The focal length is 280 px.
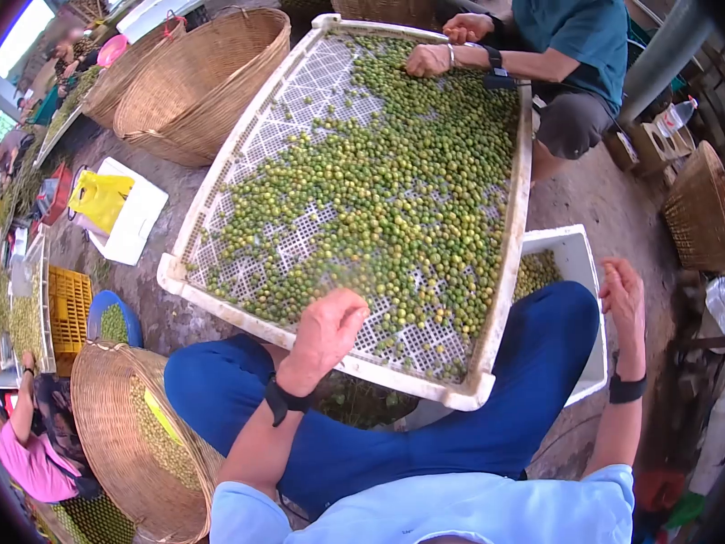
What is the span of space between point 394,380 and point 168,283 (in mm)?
405

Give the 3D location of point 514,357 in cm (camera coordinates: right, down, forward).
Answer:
(21.8, 12.3, 34.4)

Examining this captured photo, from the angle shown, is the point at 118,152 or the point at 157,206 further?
the point at 118,152

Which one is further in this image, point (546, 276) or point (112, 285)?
point (112, 285)

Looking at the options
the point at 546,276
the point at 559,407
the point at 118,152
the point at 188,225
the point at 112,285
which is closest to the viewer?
the point at 559,407

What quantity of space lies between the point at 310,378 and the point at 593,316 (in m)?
0.420

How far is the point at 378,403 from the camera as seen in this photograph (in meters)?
0.658

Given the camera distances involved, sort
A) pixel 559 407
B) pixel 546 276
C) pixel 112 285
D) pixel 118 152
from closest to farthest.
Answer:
pixel 559 407, pixel 546 276, pixel 112 285, pixel 118 152

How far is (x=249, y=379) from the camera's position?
1.237 feet

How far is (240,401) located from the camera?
33.1 centimetres

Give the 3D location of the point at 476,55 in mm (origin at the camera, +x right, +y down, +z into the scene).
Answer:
(230, -436, 401)

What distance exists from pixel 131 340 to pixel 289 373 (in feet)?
2.394

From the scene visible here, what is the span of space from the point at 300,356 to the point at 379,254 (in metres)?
0.212

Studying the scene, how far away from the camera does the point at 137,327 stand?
0.701 meters

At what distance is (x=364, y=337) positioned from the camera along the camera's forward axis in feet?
1.387

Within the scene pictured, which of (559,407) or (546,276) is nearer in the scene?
(559,407)

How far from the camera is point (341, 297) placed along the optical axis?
0.320m

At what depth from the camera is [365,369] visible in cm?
38.0

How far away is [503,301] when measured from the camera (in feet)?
1.254

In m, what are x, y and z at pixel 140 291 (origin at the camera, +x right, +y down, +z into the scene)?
(-0.788, 0.073, 0.755)

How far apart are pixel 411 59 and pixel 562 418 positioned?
1059 millimetres

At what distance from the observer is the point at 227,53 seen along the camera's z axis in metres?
0.689

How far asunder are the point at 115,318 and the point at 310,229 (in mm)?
857
